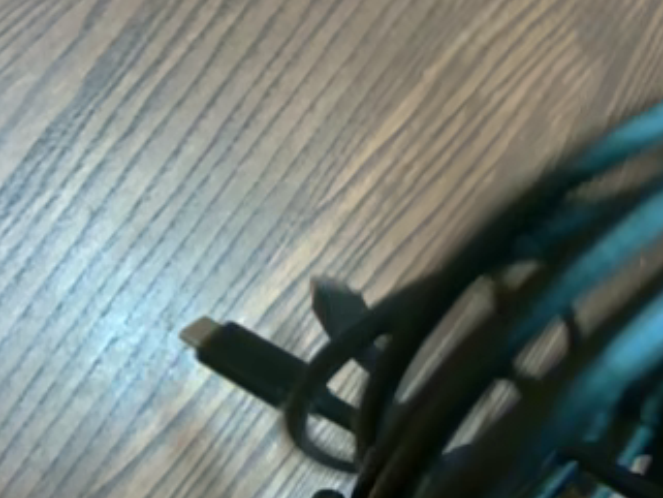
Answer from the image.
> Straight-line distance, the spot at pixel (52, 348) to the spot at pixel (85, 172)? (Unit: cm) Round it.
~7 centimeters.
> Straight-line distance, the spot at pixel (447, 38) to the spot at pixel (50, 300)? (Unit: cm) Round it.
~21 centimeters.
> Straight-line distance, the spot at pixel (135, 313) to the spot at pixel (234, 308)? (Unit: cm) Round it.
~4 centimeters.
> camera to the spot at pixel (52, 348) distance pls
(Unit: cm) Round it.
~24 centimeters.
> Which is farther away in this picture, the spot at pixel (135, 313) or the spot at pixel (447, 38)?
The spot at pixel (447, 38).
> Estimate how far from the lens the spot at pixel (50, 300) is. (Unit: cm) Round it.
~24 centimeters.
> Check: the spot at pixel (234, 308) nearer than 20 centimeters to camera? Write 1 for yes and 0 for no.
0
